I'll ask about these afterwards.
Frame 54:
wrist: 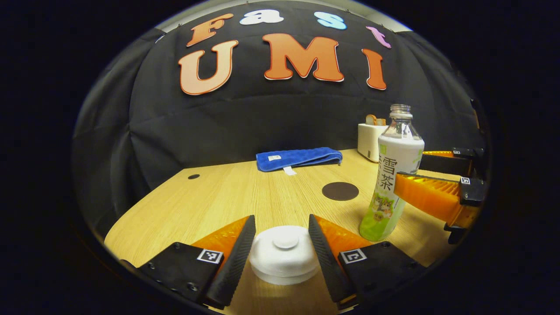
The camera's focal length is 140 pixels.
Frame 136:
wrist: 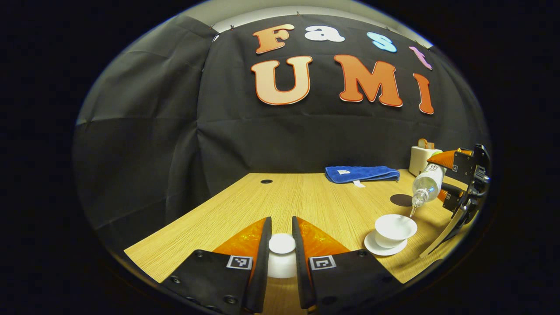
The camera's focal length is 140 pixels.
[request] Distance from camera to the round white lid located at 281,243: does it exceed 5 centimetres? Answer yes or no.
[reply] Yes.
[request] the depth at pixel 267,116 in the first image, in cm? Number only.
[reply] 59.3
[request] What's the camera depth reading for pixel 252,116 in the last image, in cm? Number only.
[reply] 68.3
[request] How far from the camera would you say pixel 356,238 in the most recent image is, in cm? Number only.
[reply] 21.7
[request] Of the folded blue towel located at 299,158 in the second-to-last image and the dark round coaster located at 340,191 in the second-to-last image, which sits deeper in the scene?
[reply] folded blue towel
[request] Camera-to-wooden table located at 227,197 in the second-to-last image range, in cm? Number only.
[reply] 37.1
